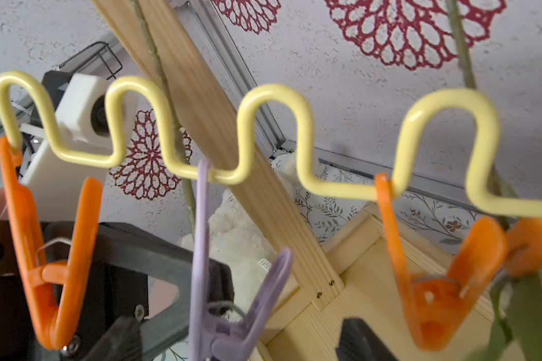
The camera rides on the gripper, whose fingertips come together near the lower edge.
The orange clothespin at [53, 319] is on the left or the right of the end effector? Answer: left
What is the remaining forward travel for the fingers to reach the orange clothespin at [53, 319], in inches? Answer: 0.6
